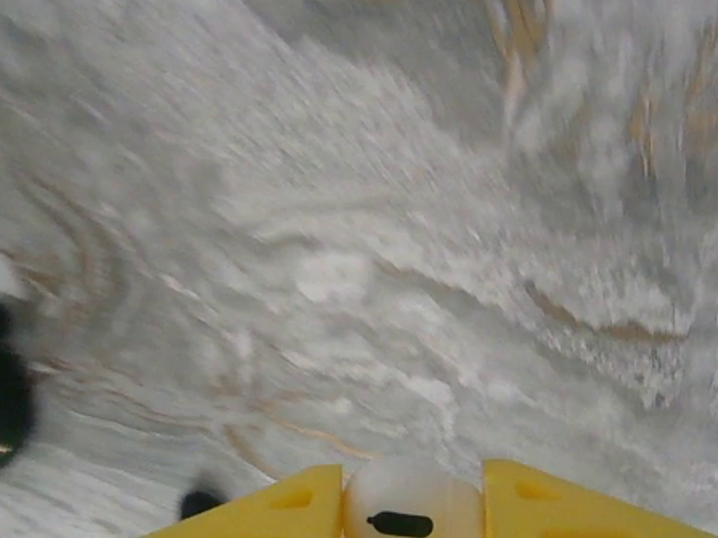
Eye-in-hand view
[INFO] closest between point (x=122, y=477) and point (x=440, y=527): point (x=440, y=527)
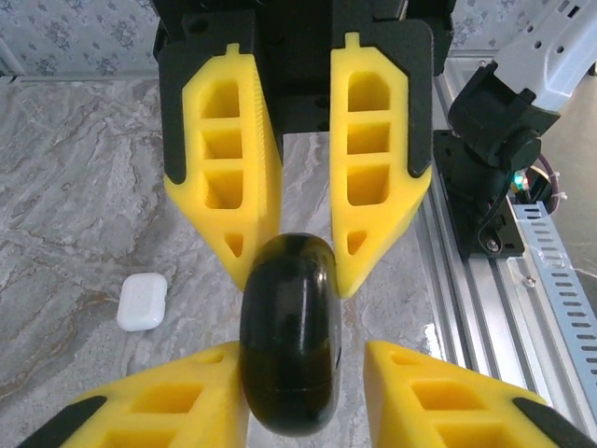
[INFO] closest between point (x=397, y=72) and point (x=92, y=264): point (x=397, y=72)
